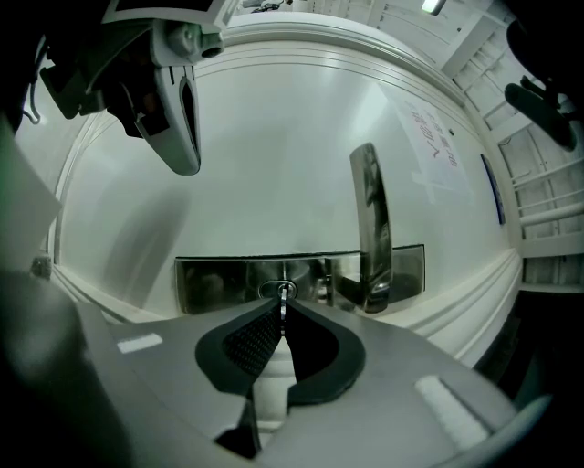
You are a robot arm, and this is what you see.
[INFO] d(the lever handle at pixel (x=370, y=228), the point at (x=267, y=110)) (millimetres): 228
[INFO] less depth (the lever handle at pixel (x=370, y=228) vs the metal lock plate at pixel (x=213, y=283)): lever handle
[INFO] the point at (x=170, y=158) distance to camera (millimetres): 91
[INFO] distance the point at (x=341, y=254) to the metal lock plate at pixel (x=213, y=283) (millimetres): 142
[INFO] the point at (x=172, y=251) depth from viewpoint (millimetres): 140
[INFO] viewer distance to the point at (x=201, y=251) (millimetres): 143
